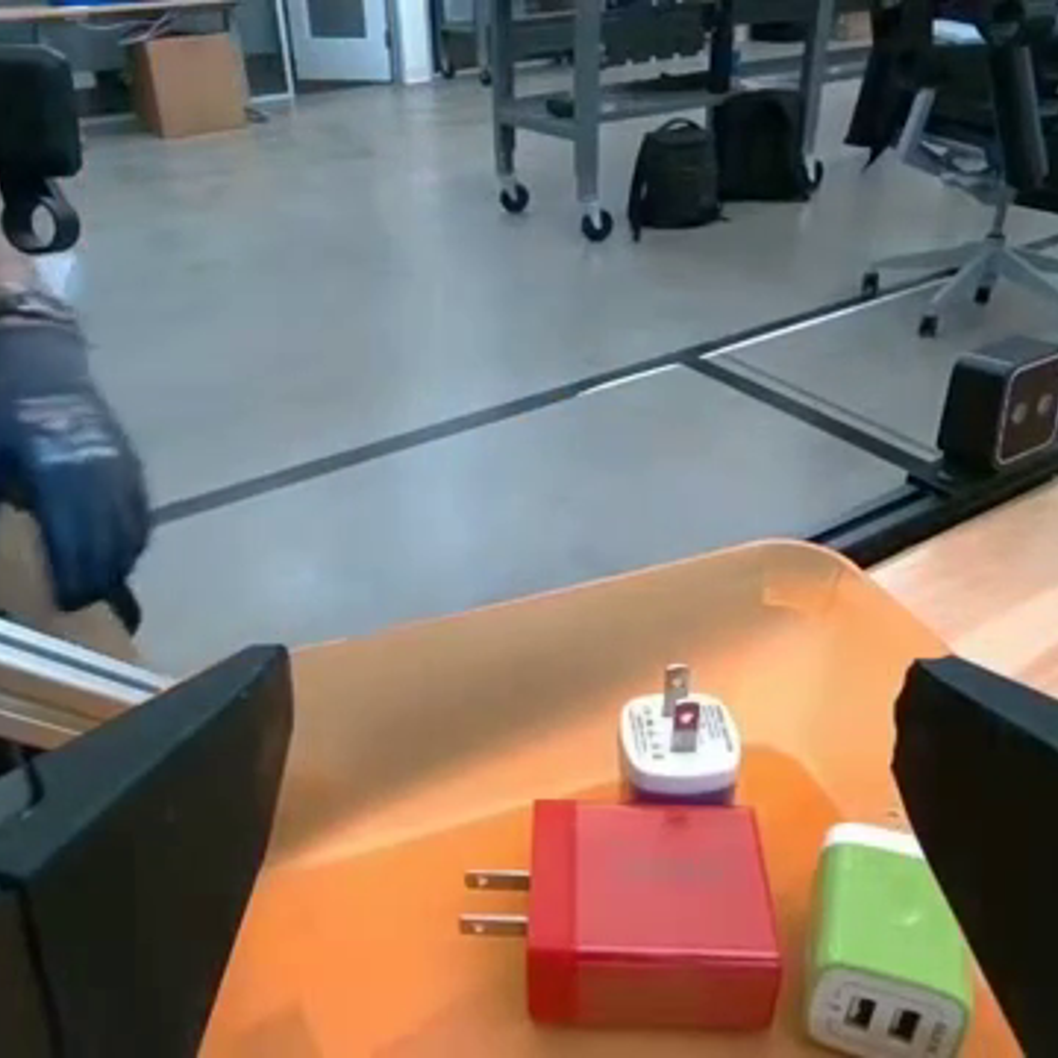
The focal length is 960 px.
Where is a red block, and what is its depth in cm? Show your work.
Position in the image: (650, 944)
Opposite edges: (531, 913), (774, 919)
Apparent span = √((774 - 531)² + (919 - 913)²) = 243 px
True span ≈ 5.3 cm
Depth = focal length × true span / apparent span = 960 × 5.3 / 243 = 20.9 cm
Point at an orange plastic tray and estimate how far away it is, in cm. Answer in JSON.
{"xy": [456, 709], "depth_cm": 25.5}
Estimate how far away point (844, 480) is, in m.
2.099
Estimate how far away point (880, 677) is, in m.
0.248
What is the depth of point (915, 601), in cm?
35.1
